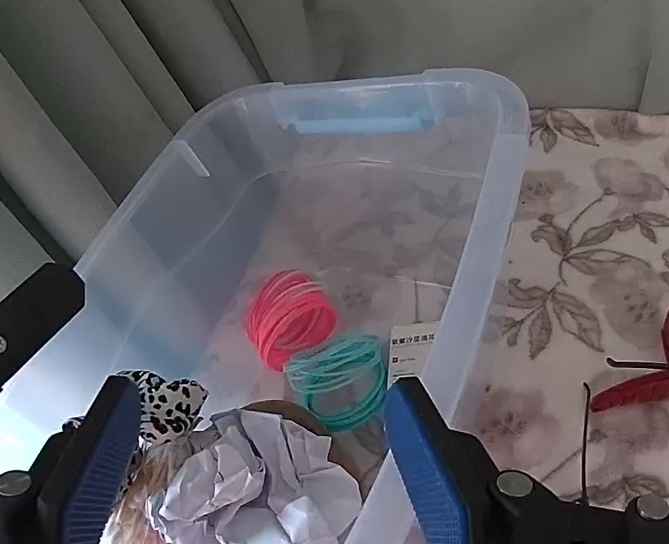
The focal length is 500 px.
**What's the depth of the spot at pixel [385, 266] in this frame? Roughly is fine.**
39 cm

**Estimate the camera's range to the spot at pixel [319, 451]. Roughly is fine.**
22 cm

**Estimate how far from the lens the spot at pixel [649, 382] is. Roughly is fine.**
24 cm

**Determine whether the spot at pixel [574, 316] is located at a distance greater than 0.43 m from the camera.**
no

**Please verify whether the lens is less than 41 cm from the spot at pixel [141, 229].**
yes

